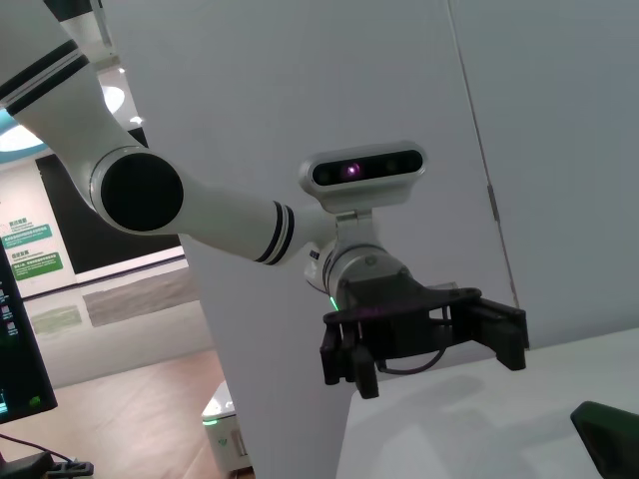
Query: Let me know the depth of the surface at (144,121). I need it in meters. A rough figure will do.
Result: 0.76 meters.
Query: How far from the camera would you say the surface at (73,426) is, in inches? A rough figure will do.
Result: 116 inches.
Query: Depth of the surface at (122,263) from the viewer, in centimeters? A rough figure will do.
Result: 414 centimeters.
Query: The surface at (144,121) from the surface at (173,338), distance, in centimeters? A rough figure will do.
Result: 320 centimeters.
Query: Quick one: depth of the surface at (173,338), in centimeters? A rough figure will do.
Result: 378 centimeters.
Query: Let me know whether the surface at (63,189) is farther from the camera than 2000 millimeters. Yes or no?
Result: Yes.
